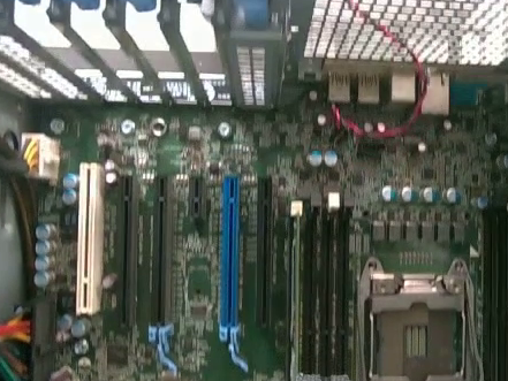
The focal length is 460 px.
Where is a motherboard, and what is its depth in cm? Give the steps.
Position in the image: (248, 267)
Opposite edges: (55, 297), (483, 277)
Size in the image = sqrt((483 - 55)^2 + (297 - 277)^2) = 428 px
Real size: about 26.4 cm
Distance from the camera = focal length * real size / size in the image = 460 * 26.4 / 428 = 28.4 cm
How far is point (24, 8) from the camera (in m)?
0.167
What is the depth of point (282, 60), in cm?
20.2
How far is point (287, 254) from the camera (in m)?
0.280
